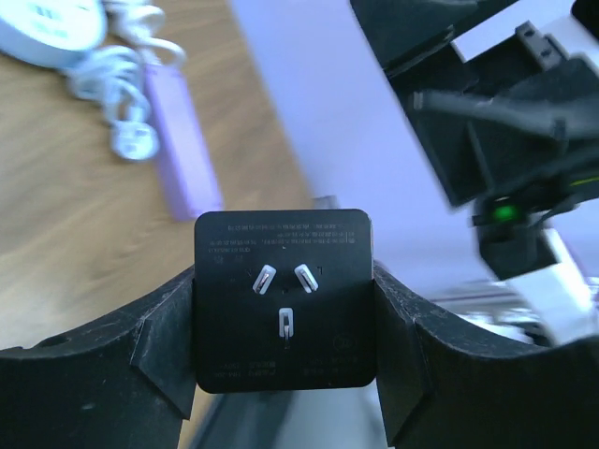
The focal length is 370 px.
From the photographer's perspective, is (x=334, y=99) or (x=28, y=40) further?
(x=334, y=99)

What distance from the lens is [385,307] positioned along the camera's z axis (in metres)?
0.111

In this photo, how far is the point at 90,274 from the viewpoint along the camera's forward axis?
0.993 feet

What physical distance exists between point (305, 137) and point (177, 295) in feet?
2.071

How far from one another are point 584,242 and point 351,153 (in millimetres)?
422

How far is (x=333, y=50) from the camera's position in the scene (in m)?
0.606

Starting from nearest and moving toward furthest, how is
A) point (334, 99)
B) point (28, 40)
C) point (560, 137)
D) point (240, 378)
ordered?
point (240, 378), point (560, 137), point (28, 40), point (334, 99)

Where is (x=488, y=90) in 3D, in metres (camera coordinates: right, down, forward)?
(0.121, -0.091, 0.236)

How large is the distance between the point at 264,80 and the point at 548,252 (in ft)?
1.734

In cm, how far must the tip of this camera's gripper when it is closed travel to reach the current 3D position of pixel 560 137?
14.8

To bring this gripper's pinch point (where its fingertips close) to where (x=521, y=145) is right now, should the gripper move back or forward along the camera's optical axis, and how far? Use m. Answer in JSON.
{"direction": "forward", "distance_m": 0.030}

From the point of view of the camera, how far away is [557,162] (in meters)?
0.181

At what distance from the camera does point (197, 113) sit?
469mm

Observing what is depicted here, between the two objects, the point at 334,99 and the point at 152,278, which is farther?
the point at 334,99

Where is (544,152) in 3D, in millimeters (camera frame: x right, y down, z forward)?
(120, -39, 180)

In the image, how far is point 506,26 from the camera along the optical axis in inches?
20.76

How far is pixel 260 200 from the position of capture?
57.3cm

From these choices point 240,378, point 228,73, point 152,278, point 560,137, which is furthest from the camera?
point 228,73

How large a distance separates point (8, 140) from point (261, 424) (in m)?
0.412

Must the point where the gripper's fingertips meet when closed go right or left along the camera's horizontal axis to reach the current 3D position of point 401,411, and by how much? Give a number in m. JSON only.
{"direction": "right", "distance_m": 0.032}

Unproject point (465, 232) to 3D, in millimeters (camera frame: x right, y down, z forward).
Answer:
(343, 6, 764)

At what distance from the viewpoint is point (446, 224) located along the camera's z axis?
76.1 centimetres

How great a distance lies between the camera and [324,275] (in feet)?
0.403

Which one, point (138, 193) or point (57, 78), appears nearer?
point (57, 78)

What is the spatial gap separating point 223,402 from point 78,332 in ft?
1.248

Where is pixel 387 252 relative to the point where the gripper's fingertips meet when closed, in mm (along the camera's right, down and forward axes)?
(201, 35, 694)
